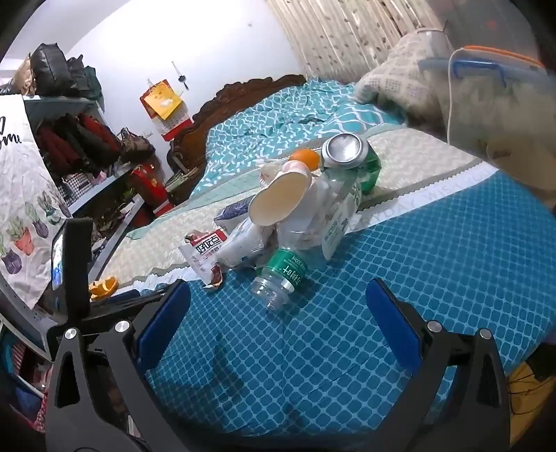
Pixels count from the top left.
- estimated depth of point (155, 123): 75.5 in
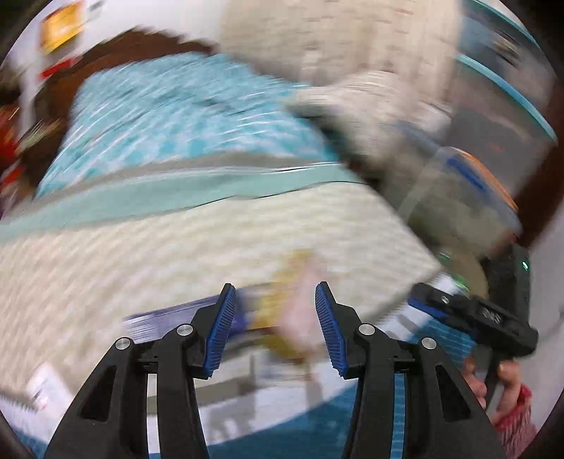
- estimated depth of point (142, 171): 13.9 in
